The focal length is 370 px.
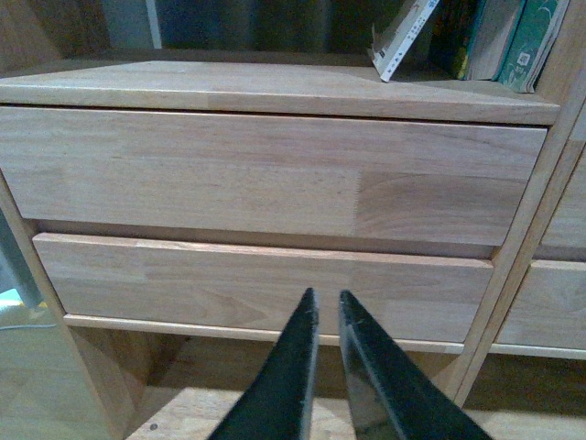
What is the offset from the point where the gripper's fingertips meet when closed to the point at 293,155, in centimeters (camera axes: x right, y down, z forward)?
(-0.8, -9.0, 25.9)

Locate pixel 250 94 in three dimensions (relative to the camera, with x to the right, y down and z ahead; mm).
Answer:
(-39, -120, 336)

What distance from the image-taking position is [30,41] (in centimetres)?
43.8

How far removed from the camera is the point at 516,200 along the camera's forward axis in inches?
14.50

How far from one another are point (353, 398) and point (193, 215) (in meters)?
0.352

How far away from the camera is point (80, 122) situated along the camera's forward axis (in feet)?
1.187

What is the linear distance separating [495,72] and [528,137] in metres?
0.114

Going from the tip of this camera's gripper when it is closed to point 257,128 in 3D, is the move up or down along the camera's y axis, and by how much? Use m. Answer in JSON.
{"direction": "up", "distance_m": 0.113}

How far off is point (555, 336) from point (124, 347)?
705 mm

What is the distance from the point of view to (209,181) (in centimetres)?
38.4

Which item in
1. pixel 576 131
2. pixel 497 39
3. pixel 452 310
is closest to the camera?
pixel 576 131

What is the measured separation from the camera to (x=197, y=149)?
36.5 cm

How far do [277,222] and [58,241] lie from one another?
0.276 metres

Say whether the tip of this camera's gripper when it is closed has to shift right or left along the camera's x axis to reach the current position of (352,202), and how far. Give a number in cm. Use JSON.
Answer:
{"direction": "right", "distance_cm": 5.5}

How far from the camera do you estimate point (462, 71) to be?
0.406 m

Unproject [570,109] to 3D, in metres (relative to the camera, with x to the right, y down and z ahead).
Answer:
(0.245, -0.101, 0.318)

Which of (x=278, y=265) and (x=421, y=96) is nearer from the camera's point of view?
(x=421, y=96)

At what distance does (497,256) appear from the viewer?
0.409 metres

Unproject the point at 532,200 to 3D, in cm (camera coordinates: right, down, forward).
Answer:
(24.2, -2.5, 36.6)

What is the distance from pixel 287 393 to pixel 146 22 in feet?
2.605

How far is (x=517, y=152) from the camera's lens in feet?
1.118

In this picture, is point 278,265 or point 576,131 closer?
point 576,131

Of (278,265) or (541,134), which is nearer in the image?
(541,134)

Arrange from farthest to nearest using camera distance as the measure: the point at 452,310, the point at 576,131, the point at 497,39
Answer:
the point at 452,310, the point at 497,39, the point at 576,131

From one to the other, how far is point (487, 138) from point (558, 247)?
0.173 meters

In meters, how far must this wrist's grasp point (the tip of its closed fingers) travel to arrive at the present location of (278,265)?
0.336

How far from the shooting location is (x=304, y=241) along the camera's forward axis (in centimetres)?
42.6
